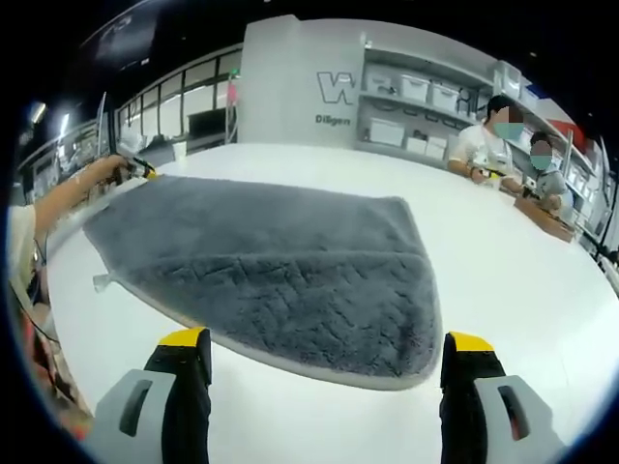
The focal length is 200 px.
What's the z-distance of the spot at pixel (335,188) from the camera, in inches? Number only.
16.8
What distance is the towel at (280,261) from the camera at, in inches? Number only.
7.7
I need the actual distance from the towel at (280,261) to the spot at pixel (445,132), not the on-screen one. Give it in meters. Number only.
2.852
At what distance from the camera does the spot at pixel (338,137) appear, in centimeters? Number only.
245.8
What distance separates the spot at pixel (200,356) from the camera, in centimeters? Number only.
7.0
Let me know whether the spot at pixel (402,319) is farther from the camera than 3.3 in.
yes
